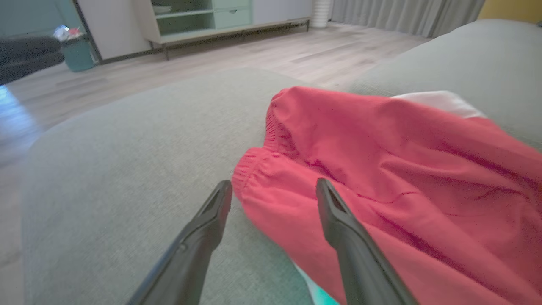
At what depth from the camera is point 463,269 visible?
0.10 metres

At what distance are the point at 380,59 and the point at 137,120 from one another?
82.98 inches

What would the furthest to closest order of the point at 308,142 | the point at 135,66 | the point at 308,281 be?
the point at 135,66 → the point at 308,142 → the point at 308,281

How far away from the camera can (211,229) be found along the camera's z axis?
0.08 metres

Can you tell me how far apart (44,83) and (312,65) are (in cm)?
204.3

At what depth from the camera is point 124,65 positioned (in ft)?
5.57

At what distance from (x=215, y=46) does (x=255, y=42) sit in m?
0.44

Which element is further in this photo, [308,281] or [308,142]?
[308,142]

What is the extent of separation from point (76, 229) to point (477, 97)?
2.155 ft

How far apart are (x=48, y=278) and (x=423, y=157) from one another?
0.956ft

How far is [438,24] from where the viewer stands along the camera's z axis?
256.6cm

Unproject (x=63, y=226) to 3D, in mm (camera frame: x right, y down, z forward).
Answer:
(-190, 52, 183)

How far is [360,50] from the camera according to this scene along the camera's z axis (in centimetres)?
206.5

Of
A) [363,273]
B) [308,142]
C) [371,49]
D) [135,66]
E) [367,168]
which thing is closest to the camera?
[363,273]

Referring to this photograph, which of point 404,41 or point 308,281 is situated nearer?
point 308,281

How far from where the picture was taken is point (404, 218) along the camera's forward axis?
0.12 metres

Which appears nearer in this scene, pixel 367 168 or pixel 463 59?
pixel 367 168

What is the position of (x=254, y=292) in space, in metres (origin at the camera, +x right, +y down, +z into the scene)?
(-0.011, 0.076, 0.128)

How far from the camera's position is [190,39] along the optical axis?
197.5 centimetres

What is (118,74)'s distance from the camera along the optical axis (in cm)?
154.7

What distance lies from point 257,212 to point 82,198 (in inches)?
7.50

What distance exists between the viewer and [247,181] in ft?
0.50

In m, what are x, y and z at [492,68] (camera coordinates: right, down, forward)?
(0.550, -0.251, 0.489)
